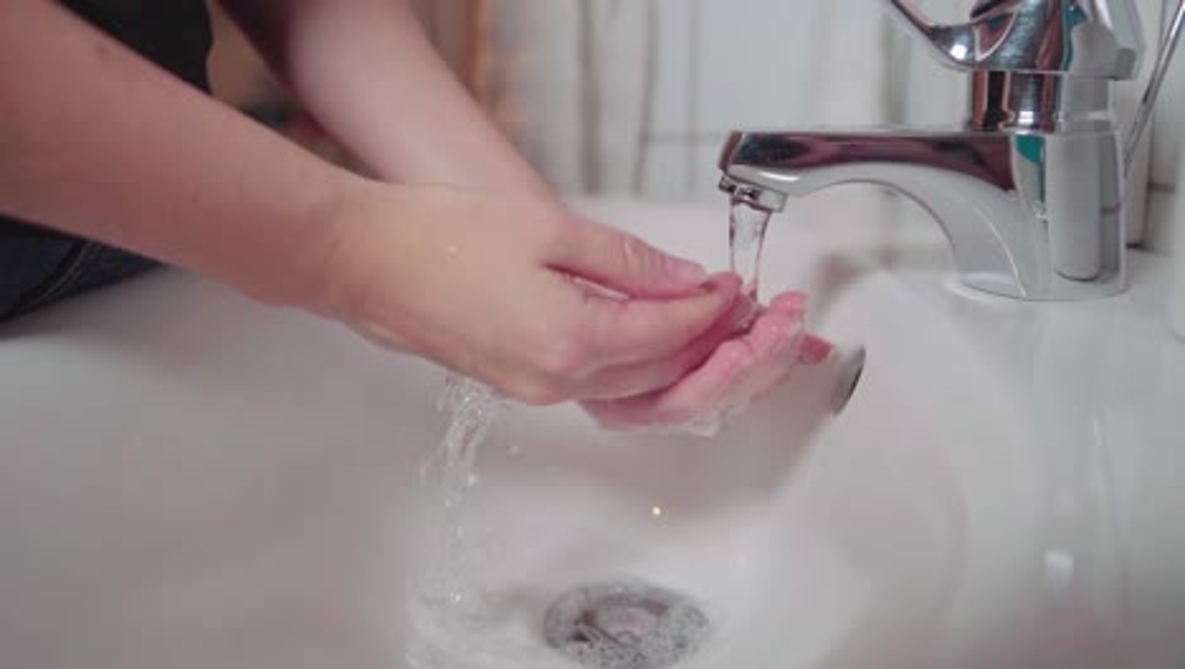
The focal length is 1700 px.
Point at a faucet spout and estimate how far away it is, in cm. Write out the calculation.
Pixel: (968, 196)
Endpoints: (725, 145), (1120, 231)
Apparent span = sqrt((1120 - 725)^2 + (231 - 145)^2) = 404 px
Actual span: about 14.0 cm
Depth = focal length * actual span / apparent span = 1700 * 14.0 / 404 = 58.9 cm
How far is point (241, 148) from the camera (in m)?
0.474
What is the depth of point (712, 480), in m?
0.687
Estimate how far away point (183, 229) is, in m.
0.471
